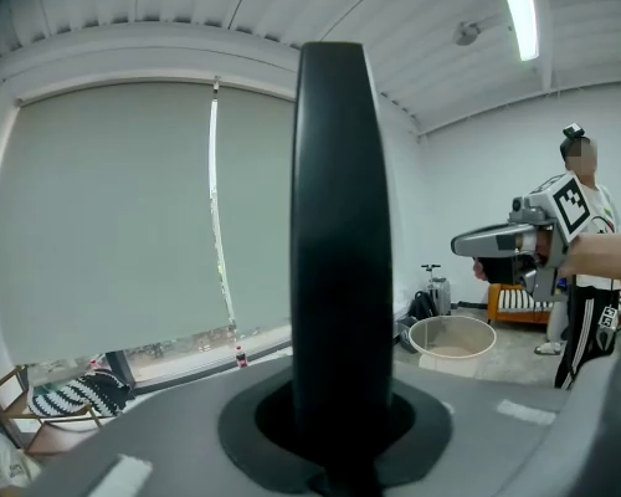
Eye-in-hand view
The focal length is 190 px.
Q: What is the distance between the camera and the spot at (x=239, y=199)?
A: About 49.8 inches.
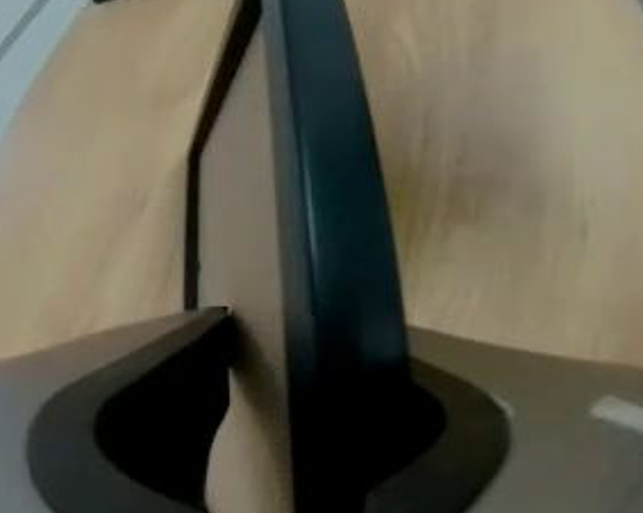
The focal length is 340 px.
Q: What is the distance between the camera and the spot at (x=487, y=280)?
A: About 7.2 inches.
